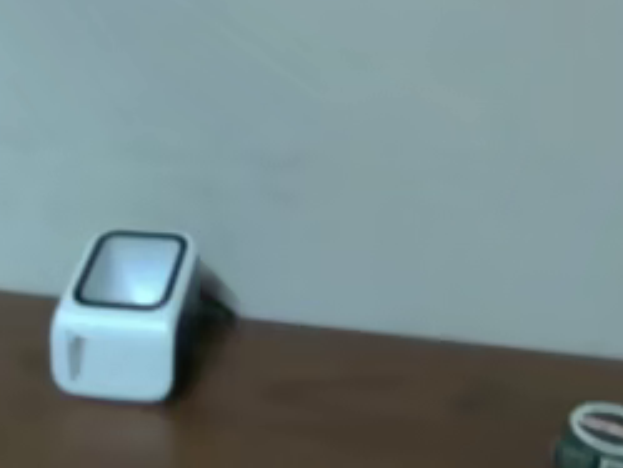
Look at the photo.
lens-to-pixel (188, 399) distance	575 millimeters
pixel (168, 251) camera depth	602 millimeters
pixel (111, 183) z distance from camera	667 millimeters
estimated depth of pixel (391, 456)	519 millimeters
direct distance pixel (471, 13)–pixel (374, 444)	302 millimeters
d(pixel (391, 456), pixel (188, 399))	152 millimeters
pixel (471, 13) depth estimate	569 millimeters
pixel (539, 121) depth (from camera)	587 millimeters
